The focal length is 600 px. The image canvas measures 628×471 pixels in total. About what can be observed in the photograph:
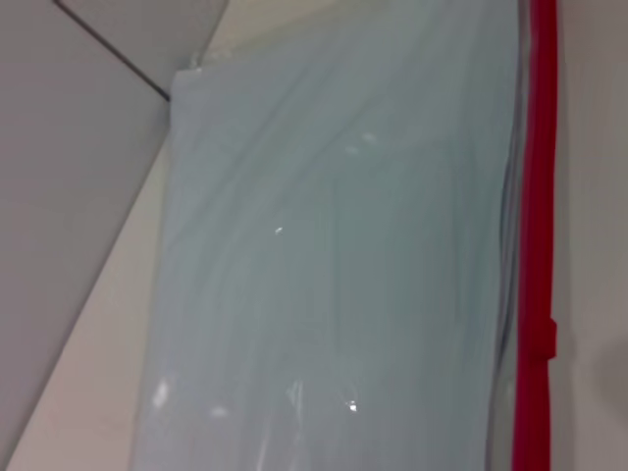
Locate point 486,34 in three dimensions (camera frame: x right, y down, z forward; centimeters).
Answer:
(8.9, -10.1, 30.0)

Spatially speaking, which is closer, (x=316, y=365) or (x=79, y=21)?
(x=316, y=365)

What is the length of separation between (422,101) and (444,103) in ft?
0.041

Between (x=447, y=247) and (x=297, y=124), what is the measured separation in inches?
4.84

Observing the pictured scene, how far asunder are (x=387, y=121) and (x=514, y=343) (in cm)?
13.3

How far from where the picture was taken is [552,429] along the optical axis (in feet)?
0.717

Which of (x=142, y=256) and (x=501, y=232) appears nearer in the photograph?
(x=501, y=232)

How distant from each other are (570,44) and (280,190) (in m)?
0.158

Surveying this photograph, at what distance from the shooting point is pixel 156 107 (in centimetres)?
38.7

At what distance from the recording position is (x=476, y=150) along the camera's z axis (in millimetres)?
279

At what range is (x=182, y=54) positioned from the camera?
39.6 centimetres

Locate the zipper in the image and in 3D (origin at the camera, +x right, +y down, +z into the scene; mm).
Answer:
(536, 245), at (94, 3, 247)

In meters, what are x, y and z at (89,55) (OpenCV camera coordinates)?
(-0.123, -0.104, 0.342)

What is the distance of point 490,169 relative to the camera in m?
0.271

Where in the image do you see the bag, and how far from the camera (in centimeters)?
(334, 255), 29.4 centimeters

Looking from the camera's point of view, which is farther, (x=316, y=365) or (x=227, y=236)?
(x=227, y=236)

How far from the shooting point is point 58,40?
325 millimetres

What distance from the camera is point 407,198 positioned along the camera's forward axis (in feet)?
0.939

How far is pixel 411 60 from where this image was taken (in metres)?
0.318
